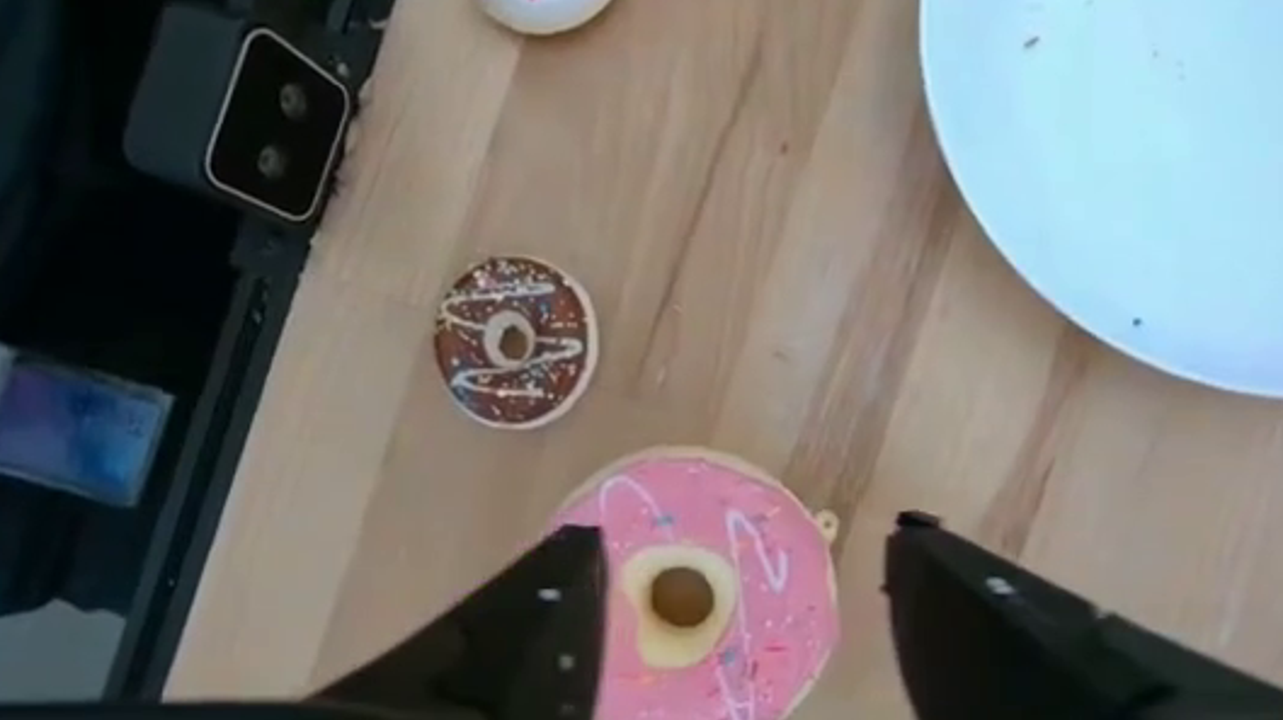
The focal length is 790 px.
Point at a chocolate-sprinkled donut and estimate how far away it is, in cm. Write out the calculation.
Position in the image: (517, 318)
Opposite edges: (515, 258), (515, 427)
Apparent size = 427 - 258 = 169 px
Actual size ~ 4.7 cm
Distance from the camera = focal length * actual size / apparent size = 790 * 4.7 / 169 = 22.0 cm
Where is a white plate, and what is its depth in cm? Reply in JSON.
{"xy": [1187, 115], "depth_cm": 21.3}
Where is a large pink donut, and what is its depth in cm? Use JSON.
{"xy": [675, 498], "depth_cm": 20.2}
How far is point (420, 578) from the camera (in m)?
0.239
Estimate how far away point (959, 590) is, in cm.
8.3
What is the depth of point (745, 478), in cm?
20.3
